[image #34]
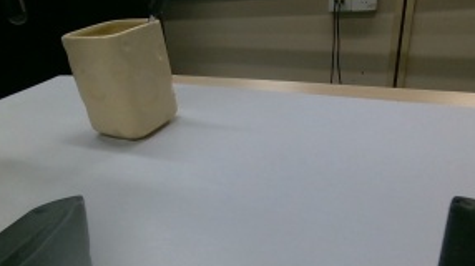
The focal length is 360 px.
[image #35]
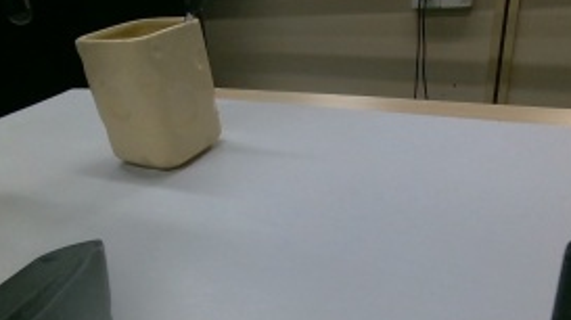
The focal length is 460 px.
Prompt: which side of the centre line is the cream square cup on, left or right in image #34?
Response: left

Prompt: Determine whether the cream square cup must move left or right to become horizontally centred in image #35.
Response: right

